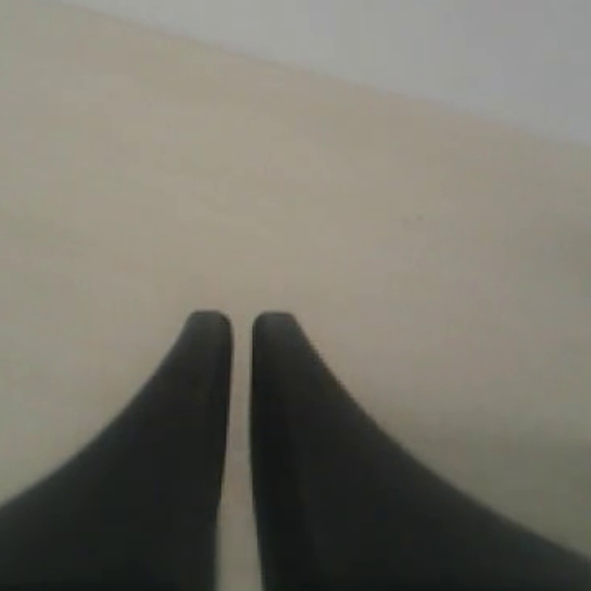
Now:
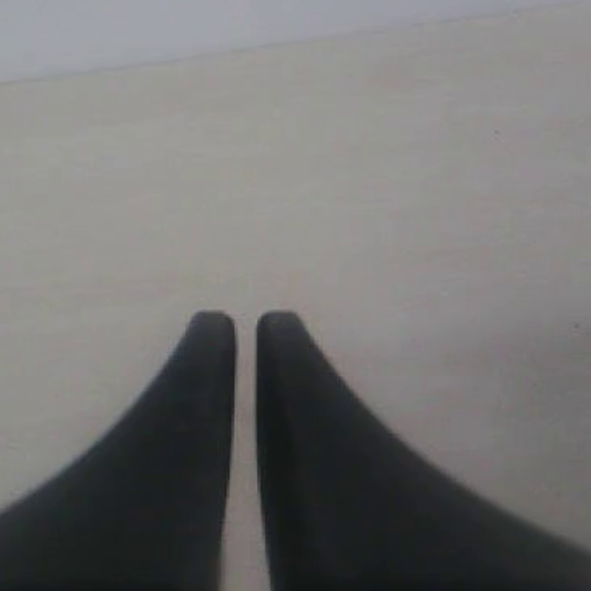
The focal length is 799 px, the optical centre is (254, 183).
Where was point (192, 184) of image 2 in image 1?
[132, 158]
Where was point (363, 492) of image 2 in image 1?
on the gripper
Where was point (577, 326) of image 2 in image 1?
[449, 416]
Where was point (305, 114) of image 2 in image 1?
[258, 131]
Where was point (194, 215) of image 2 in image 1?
[125, 188]
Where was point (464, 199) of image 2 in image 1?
[382, 264]
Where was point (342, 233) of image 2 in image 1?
[262, 256]
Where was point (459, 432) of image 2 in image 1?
hidden
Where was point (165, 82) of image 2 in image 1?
[133, 49]
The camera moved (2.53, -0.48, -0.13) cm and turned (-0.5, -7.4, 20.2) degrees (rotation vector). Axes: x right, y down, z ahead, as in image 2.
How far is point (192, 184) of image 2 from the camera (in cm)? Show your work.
Same point in image 1: (132, 158)
Lens distortion: small
Corrected for the turn = (132, 158) rotated by (0.5, 7.4, -20.2) degrees = (232, 177)
Disparity in x = 232 - 192 = 40 px
Pixels from centre = 232 - 254 = -22 px
Depth = (focal length × move right - pixels from centre × move ahead) / disparity = (799 × 2.53 - (-22) × (-0.13)) / 40 = (2021.47 - 2.86) / 40 = 2018.61 / 40 = 50.5 cm
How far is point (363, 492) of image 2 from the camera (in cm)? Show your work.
Same point in image 1: it moves with the camera, so can't triangulate
Depth ≈ 6.6 cm
